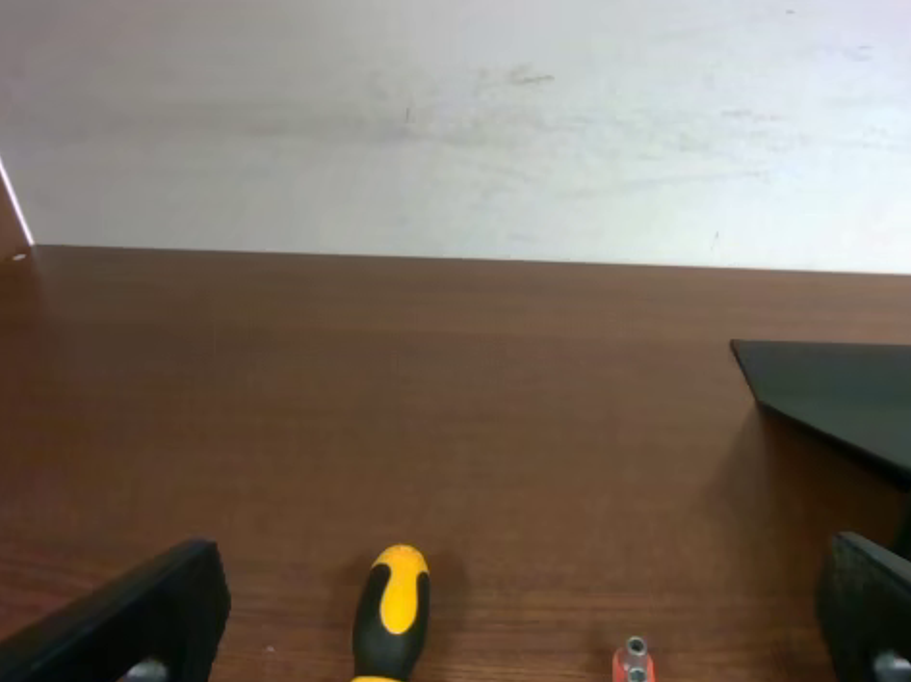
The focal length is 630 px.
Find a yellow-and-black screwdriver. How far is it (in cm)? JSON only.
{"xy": [393, 607], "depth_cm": 24.8}
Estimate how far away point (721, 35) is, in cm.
51.9
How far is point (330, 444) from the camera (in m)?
0.383
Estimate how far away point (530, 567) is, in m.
0.305
